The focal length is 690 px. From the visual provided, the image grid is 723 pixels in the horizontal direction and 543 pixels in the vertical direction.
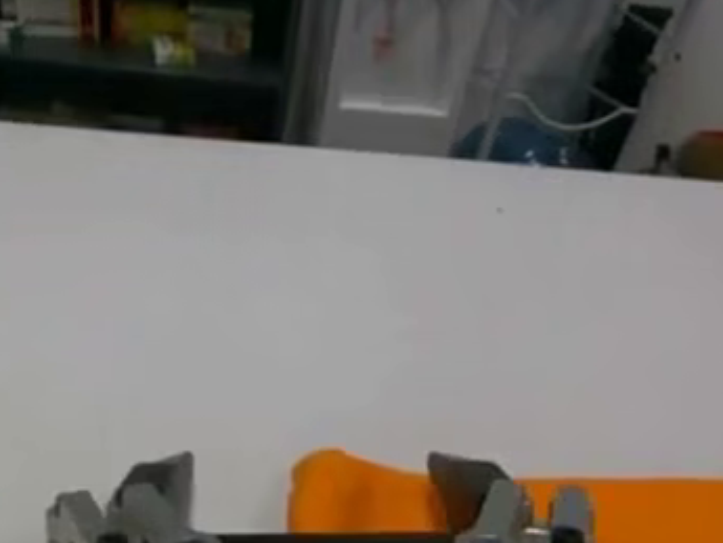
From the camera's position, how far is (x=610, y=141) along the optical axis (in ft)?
5.594

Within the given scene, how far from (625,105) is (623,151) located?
0.114 m

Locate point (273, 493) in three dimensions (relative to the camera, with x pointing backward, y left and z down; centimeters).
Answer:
(-22.6, 3.0, 7.4)

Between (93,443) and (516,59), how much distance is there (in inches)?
69.84

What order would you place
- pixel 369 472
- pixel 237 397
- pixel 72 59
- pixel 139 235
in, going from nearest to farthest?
pixel 369 472 < pixel 237 397 < pixel 139 235 < pixel 72 59

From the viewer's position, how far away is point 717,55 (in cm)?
192.0

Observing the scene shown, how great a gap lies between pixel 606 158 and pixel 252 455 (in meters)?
1.631

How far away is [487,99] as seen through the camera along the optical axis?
5.859 ft

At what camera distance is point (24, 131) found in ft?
1.315

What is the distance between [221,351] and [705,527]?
0.616ft

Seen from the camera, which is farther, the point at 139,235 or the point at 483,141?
the point at 483,141

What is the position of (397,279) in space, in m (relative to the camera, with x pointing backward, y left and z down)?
(-0.345, -0.016, 0.004)

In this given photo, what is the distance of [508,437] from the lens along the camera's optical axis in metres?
0.271

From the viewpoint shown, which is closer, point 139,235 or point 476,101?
point 139,235

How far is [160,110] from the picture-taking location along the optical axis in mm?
1689

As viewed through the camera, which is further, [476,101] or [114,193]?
[476,101]

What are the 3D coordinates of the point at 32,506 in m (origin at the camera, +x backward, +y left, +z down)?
(-0.202, 0.103, 0.073)

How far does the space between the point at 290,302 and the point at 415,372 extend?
0.215ft

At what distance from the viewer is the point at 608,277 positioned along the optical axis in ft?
1.265

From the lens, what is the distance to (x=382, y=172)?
44.1 cm

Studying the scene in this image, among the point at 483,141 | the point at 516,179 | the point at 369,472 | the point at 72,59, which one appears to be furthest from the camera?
the point at 483,141

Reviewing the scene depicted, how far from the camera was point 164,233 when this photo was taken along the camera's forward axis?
1.114ft

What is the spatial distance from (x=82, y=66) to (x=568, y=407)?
4.473 ft
